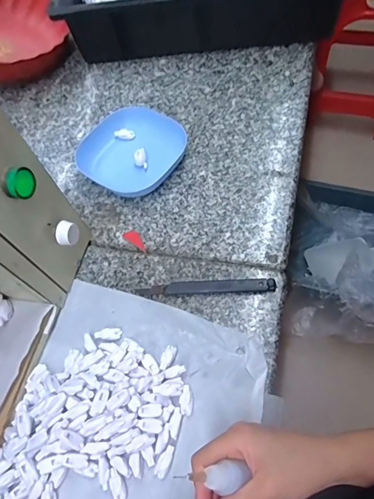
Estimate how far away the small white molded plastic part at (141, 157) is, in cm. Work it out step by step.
Edges: (142, 147), (145, 170)
Actual span across the view ≈ 3.1 cm
Span in pixels = √((145 − 142)² + (170 − 147)²) = 23 px
Focal length ≈ 370 px
Depth = focal length × actual span / span in pixels = 370 × 3.1 / 23 = 49.9 cm
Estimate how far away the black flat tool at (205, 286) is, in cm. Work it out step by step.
Edges: (136, 289), (276, 285)
Actual span across the view ≈ 15.9 cm
Span in pixels = √((276 − 136)² + (289 − 285)²) = 140 px
Depth = focal length × actual span / span in pixels = 370 × 15.9 / 140 = 42.0 cm
